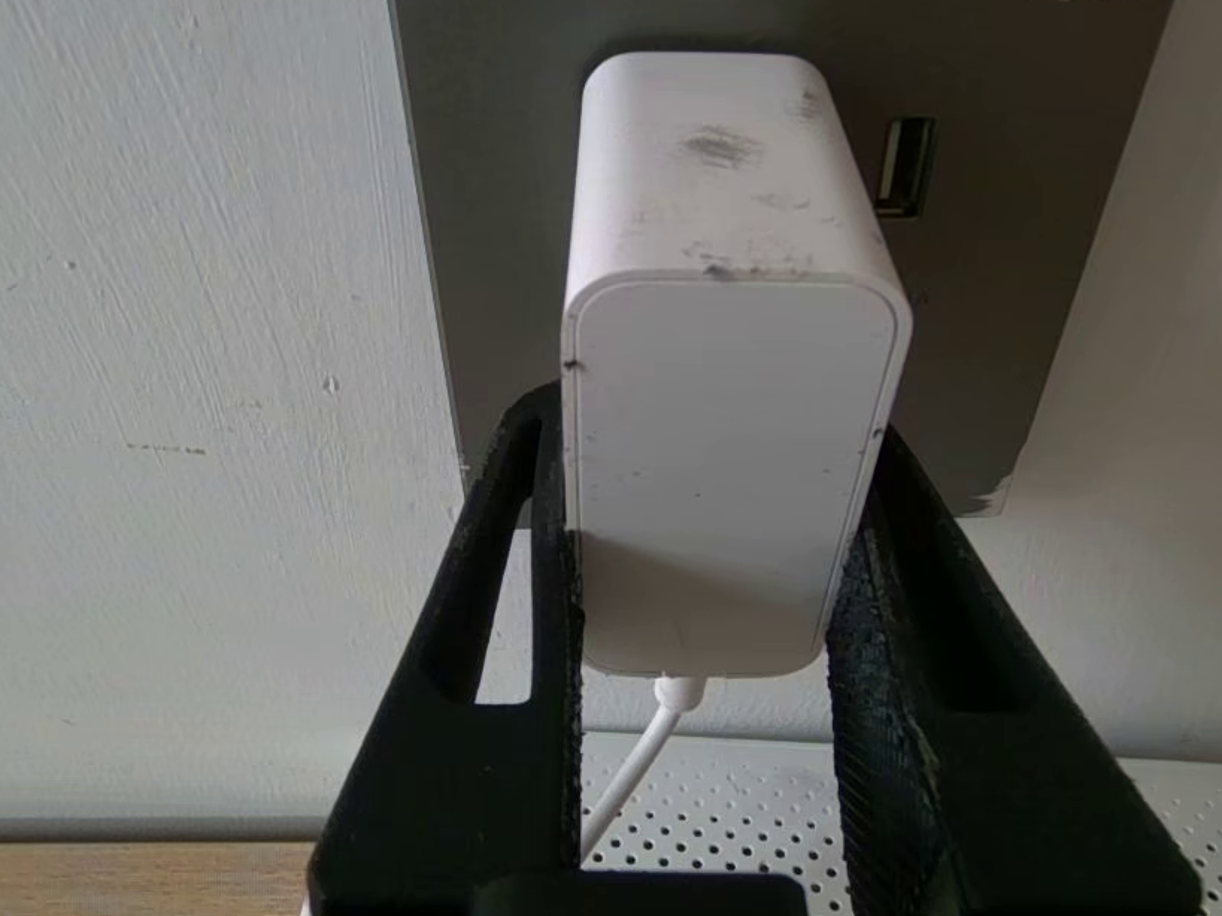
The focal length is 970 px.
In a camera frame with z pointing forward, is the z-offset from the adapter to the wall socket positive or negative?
positive

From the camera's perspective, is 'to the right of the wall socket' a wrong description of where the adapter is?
yes

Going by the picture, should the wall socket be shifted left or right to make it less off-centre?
left

